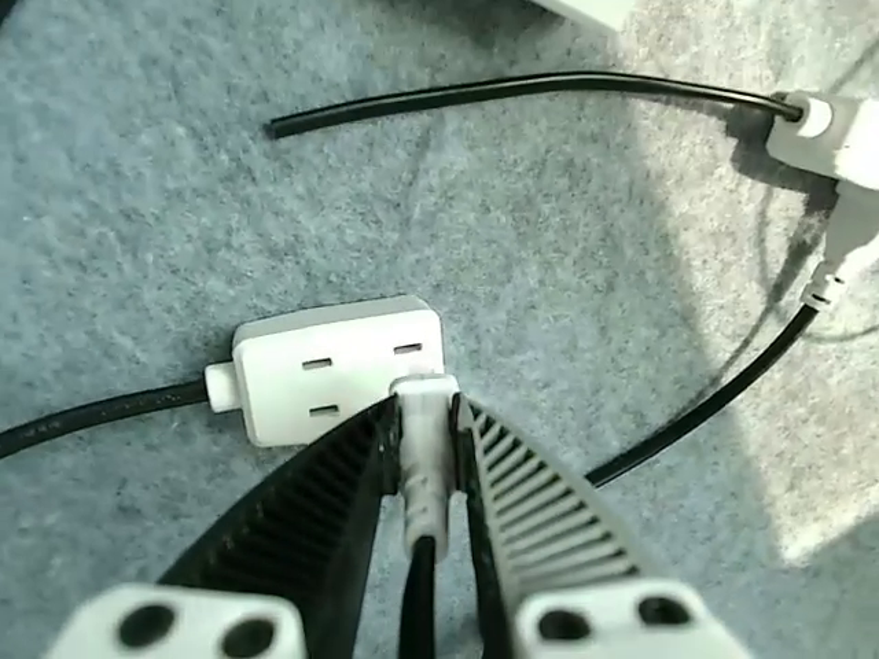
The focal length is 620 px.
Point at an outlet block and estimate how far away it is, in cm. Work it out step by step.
Pixel: (337, 368)
Opposite edges: (209, 398), (441, 346)
Size in the image = √((441 − 209)² + (398 − 346)²) = 238 px
Physical size ≈ 5.7 cm
Distance from the camera = focal length × physical size ÷ size in the image = 620 × 5.7 ÷ 238 = 14.8 cm
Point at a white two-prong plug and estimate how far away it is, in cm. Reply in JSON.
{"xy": [423, 433], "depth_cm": 13.3}
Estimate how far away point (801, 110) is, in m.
0.162
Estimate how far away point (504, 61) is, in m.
0.150
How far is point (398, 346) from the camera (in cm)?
15.1
